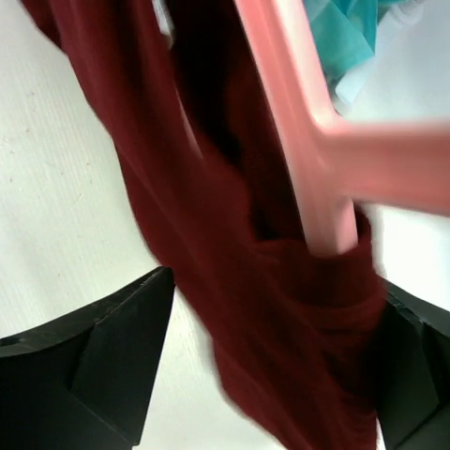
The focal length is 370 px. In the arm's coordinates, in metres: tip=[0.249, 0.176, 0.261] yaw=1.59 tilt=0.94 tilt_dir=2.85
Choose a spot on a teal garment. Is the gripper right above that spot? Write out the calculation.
Teal garment: at (343, 25)
Going straight down, the gripper lands at: (260, 275)
Error right in the picture: about 0.184 m
Error up in the picture: about 0.251 m
Picture right, in the arm's axes = (cos(yaw), sin(yaw)) = (cos(1.59), sin(1.59)) = (-0.019, 1.000)
Picture up, in the arm's axes = (-sin(yaw), cos(yaw)) = (-1.000, -0.019)
Move = error right * picture right + error up * picture up = 0.184 * (-0.019, 1.000) + 0.251 * (-1.000, -0.019) = (-0.254, 0.179) m
Target = tip + move = (0.249, 0.176) + (-0.254, 0.179) = (-0.005, 0.355) m
Distance to move = sqrt((-0.254)^2 + 0.179^2) = 0.311 m
Lined up (within 0.02 m)? 0.311 >= 0.02, so no
